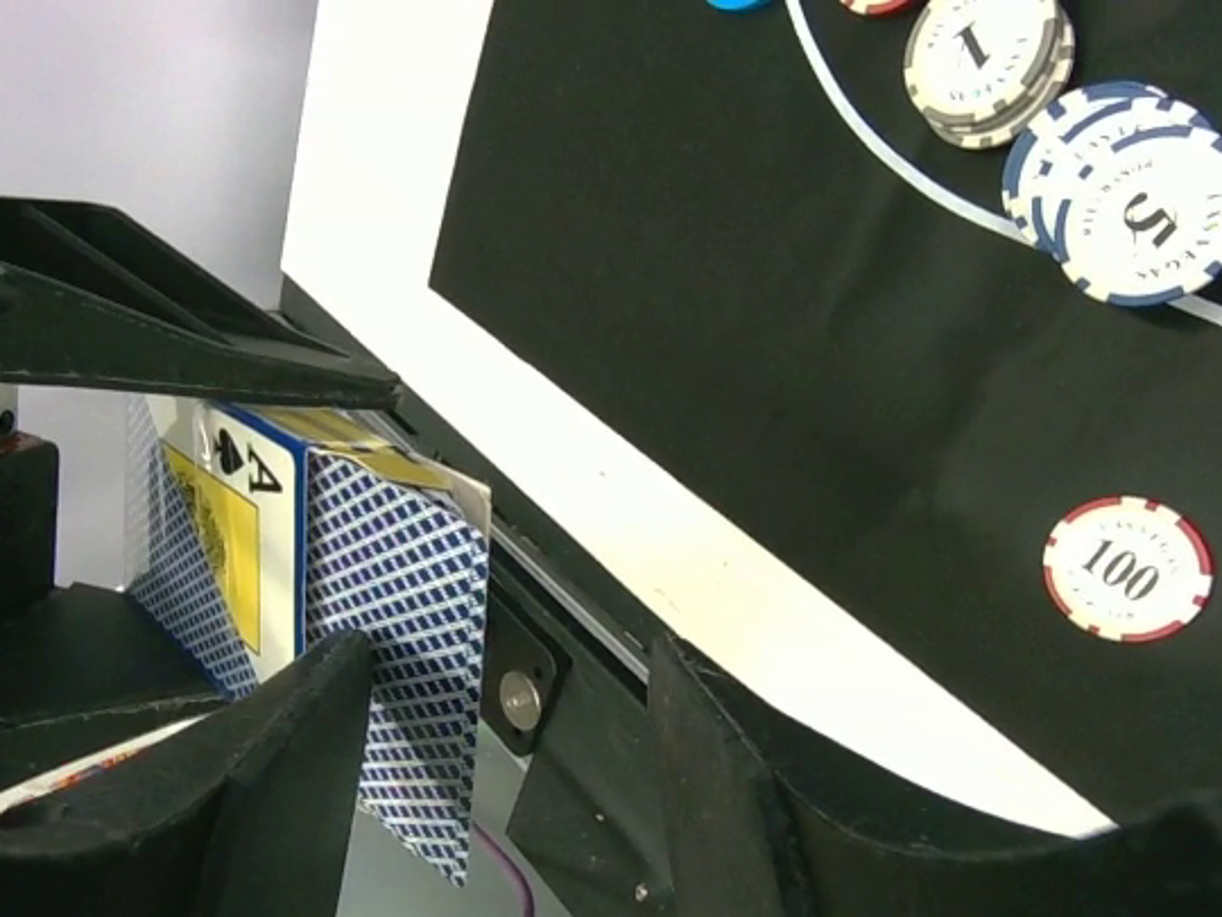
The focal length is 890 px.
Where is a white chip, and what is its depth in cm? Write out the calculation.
Position in the image: (1128, 564)
Edge pixels: (1128, 496), (1128, 641)
Apparent size = 641 − 496 = 145 px
True size ≈ 4.0 cm
Distance = focal length × true size ÷ apparent size = 890 × 4.0 ÷ 145 = 24.6 cm
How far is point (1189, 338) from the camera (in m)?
0.224
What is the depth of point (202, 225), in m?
0.596
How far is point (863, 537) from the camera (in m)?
0.301
